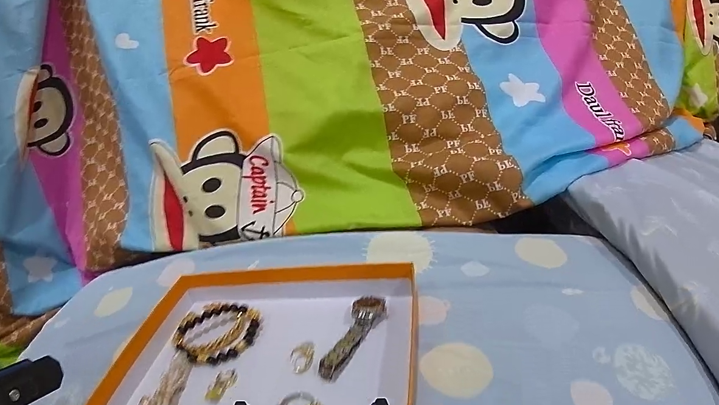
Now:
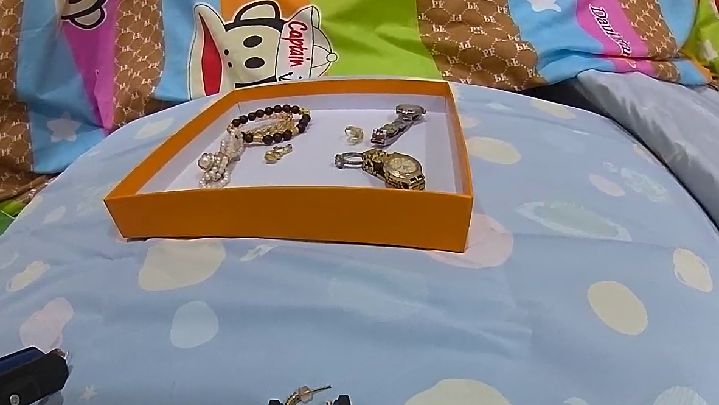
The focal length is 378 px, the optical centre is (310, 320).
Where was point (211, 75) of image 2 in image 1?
[174, 223]
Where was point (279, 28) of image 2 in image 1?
[239, 164]
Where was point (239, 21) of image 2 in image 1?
[197, 160]
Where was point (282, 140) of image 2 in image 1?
[228, 359]
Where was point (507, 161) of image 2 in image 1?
[473, 389]
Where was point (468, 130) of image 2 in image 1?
[432, 330]
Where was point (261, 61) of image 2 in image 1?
[221, 209]
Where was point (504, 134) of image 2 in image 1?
[477, 331]
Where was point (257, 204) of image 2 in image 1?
out of view
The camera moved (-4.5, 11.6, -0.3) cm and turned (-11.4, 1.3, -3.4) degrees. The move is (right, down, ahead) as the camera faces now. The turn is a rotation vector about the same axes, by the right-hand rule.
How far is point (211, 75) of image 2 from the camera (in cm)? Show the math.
Match in image 1: (174, 223)
Lens distortion: too large to triangulate
Estimated depth ≈ 45.0 cm
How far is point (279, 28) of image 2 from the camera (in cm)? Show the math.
Match in image 1: (239, 164)
Lens distortion: too large to triangulate
Estimated depth ≈ 41.7 cm
